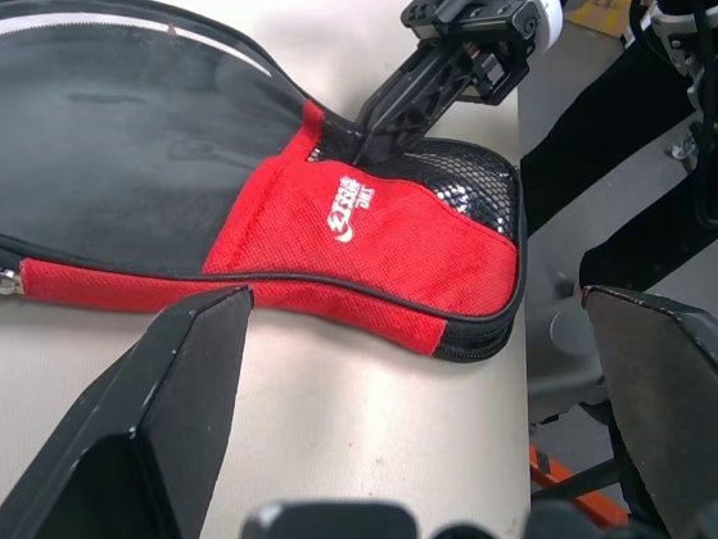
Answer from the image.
If I'm looking through this camera, how far away is the point at (53,282)? Roughly is fine.
164 mm
If I'm looking through this camera, how far away is the case at (226,220)? Roughly is fine.
197 mm
If I'm looking through this camera, how far away is the point at (328,348)? Roughly is fine.
184 mm
If I'm looking through this camera, how far away is the point at (122,40)? Roughly is fine.
252 mm
If I'm looking through this camera, how far away is the point at (605,367)? Roughly is fine.
95 mm
If I'm looking through this camera, how far away is the point at (57,229)? Roughly is fine.
178 mm
How much more distant than the point at (86,167) is the point at (210,69)? Roughly is fine.
57 mm
